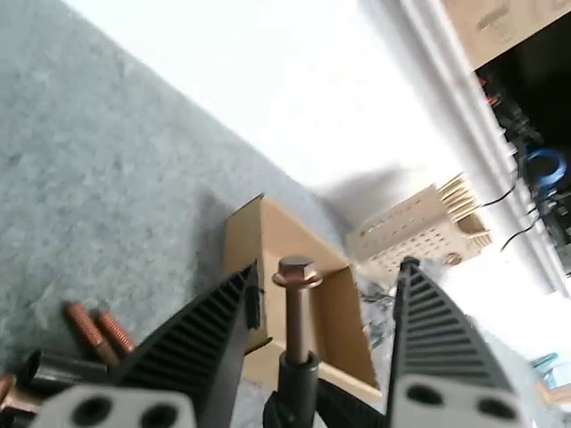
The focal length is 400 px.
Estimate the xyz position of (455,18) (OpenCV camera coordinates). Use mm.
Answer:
(210, -242, 498)

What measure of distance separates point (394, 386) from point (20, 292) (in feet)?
0.67

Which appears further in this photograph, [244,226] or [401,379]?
[244,226]

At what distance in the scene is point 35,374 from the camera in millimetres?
183

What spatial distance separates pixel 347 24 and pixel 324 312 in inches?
12.70

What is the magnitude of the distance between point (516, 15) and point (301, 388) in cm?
54.8

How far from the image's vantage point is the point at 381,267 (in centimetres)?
64.4

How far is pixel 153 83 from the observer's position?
16.72 inches

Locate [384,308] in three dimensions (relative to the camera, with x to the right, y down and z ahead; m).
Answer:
(0.143, 0.138, 0.584)

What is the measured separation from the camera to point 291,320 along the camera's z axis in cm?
16.7

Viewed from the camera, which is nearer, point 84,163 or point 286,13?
point 84,163

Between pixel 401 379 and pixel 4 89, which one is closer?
pixel 401 379

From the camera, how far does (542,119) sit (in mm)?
788

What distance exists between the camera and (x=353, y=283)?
44.8 cm

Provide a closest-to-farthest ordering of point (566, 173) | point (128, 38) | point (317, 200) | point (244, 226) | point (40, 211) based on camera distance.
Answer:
1. point (40, 211)
2. point (244, 226)
3. point (128, 38)
4. point (317, 200)
5. point (566, 173)

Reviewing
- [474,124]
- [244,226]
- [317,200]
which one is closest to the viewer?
[244,226]

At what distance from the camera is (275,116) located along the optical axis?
0.52 meters

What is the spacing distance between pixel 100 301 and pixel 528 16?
58.4cm

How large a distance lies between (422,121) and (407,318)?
54.5cm

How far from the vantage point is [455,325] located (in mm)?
94

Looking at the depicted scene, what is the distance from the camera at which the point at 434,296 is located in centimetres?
10.7

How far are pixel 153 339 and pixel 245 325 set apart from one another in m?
0.03

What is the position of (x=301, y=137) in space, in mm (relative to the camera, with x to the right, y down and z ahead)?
(21, -107, 561)
